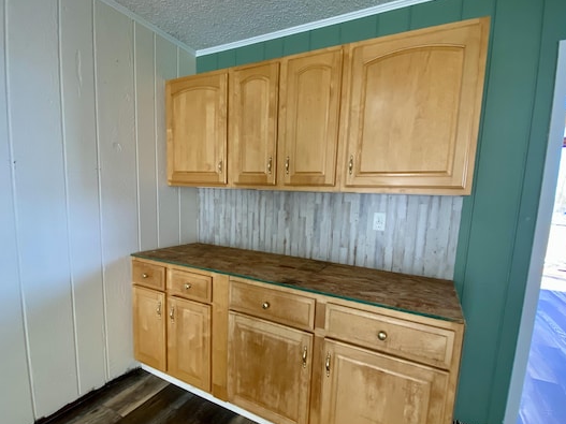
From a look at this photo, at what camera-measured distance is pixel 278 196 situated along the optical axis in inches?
80.7

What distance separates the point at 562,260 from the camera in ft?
15.5

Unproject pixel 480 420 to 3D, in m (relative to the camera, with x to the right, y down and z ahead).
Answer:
(1.17, 1.24, 1.52)

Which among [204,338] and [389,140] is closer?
[389,140]

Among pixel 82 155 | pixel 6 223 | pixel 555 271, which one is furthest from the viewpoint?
pixel 555 271

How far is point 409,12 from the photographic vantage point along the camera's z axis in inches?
64.7

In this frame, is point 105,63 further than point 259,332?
Yes

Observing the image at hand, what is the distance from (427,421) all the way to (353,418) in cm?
33

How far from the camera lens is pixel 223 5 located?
68.7 inches

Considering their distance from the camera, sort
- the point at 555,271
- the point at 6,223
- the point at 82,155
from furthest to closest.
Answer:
the point at 555,271, the point at 82,155, the point at 6,223

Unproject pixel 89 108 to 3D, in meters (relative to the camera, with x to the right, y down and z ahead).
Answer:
(-1.15, -0.61, 1.72)

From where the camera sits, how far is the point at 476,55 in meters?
1.23

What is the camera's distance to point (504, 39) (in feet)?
4.78

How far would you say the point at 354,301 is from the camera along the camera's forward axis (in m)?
1.21

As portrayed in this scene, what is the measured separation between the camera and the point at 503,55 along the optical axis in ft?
4.79

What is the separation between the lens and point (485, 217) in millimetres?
1497

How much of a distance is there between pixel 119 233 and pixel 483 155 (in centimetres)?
229

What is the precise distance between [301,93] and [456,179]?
938mm

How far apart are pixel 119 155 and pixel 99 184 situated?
24 centimetres

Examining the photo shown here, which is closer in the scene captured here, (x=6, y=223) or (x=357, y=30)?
(x=6, y=223)

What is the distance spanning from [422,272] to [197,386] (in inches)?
63.0

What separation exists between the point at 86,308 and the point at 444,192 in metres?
2.16

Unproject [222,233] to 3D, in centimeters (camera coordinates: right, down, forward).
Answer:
(-51, 19, 235)
